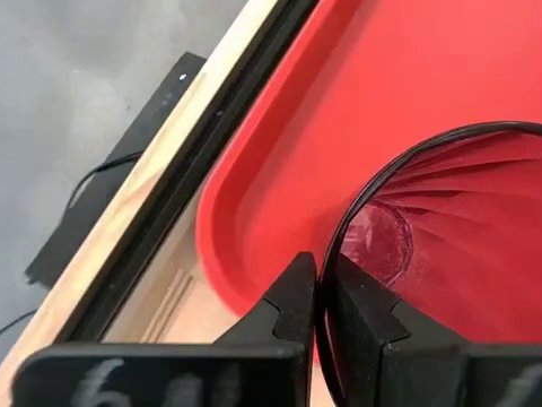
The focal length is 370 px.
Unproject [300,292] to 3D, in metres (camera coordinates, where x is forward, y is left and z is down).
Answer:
(0.078, -0.006, 0.019)

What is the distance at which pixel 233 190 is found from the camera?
233mm

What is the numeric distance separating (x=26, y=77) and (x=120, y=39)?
30.5 cm

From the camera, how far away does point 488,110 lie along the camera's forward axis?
0.257 meters

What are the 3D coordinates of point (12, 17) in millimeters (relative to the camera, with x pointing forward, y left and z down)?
(1184, 809, -584)

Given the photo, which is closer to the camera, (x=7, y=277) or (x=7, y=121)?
(x=7, y=277)

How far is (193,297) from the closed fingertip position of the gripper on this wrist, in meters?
0.148

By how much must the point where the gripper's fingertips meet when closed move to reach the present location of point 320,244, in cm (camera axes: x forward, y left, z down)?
(13.2, -1.7, 0.7)

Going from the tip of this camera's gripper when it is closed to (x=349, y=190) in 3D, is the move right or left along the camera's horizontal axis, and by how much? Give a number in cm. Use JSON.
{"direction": "right", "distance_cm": 3.8}

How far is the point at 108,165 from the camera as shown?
1.969 feet

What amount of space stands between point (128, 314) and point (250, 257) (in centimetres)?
8.4

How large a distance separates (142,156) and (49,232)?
0.992 metres

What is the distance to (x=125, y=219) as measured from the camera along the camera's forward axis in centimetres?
22.9

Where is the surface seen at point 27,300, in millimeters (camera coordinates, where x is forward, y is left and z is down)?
(1038, 674, 268)

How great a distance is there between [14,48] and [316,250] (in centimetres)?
134.2

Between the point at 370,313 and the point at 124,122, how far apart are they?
117.4 centimetres

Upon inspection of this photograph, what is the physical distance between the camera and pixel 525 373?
1.35 inches

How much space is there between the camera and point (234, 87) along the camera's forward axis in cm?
23.8

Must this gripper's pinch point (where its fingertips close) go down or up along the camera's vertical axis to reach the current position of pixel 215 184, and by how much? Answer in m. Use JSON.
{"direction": "up", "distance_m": 0.031}

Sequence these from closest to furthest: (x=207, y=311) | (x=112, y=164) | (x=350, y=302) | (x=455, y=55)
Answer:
(x=350, y=302) < (x=207, y=311) < (x=455, y=55) < (x=112, y=164)

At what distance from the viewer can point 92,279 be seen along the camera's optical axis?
0.727 ft

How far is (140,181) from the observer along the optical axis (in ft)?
0.776

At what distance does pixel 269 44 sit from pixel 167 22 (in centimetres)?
109.0

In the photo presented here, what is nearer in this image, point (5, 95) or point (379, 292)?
point (379, 292)

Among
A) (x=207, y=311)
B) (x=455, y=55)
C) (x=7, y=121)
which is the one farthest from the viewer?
(x=7, y=121)

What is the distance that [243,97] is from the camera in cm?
23.5

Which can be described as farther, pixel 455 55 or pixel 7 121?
pixel 7 121
